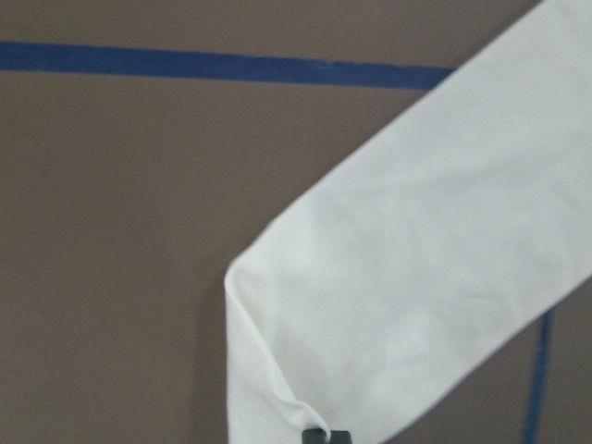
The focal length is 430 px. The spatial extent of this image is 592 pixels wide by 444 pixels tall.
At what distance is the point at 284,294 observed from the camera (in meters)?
0.20

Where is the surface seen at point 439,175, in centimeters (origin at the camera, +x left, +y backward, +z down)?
(-7.0, -20.9, -2.4)

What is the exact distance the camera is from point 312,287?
0.658 ft

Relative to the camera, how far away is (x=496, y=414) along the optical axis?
0.24 meters

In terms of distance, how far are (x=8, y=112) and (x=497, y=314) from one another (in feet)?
0.79

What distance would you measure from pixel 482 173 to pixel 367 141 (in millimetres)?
63

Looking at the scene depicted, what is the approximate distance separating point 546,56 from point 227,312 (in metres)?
0.20

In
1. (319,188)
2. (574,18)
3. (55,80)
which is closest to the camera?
(55,80)

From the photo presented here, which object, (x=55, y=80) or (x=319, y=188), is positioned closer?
(x=55, y=80)

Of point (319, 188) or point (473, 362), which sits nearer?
point (319, 188)

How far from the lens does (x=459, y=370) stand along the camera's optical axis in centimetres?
22.5

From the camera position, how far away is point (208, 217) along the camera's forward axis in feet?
0.60

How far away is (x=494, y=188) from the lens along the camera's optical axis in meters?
0.22

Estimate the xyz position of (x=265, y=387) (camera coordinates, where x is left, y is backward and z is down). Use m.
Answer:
(0.013, -0.181, 0.068)

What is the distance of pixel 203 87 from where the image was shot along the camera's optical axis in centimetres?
17.6

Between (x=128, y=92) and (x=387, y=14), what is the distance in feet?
0.38

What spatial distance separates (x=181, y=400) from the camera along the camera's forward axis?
0.634ft

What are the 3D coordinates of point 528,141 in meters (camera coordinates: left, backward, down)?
(-0.119, -0.220, -0.042)

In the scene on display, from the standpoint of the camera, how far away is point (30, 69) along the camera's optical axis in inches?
6.28

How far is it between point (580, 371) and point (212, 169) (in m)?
0.24

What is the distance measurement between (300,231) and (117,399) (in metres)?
0.11

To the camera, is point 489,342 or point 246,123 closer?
point 246,123

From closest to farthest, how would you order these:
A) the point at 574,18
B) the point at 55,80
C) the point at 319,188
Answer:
the point at 55,80 → the point at 319,188 → the point at 574,18
